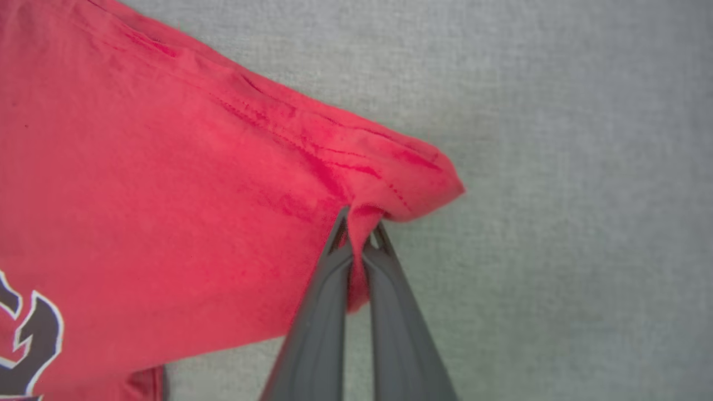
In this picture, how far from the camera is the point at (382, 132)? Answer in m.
around 0.140 metres
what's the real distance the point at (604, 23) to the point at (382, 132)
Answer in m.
around 0.148 metres
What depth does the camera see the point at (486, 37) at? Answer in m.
around 0.149 metres
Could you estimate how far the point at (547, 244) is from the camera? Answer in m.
around 0.138 metres
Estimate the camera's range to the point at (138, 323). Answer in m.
around 0.143 metres
